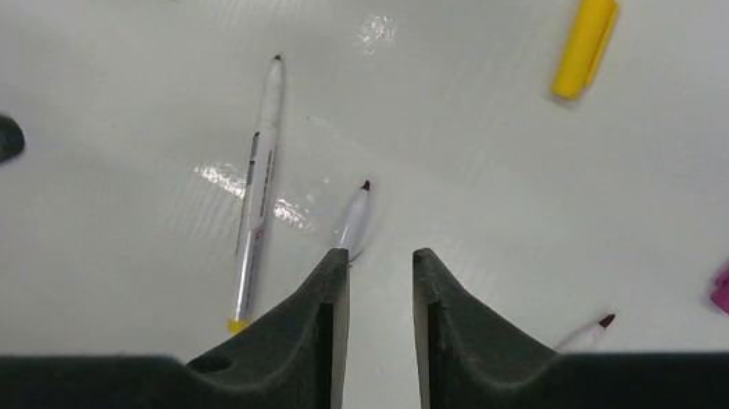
is the yellow cap seen at (599, 10) on the left or right of the robot's hand in this shot? -> right
Is 200 mm of forward travel too little to carry the fingertips to the point where they line up with the yellow cap seen at (599, 10)? Write 1 for yes and 0 for no. -> 0
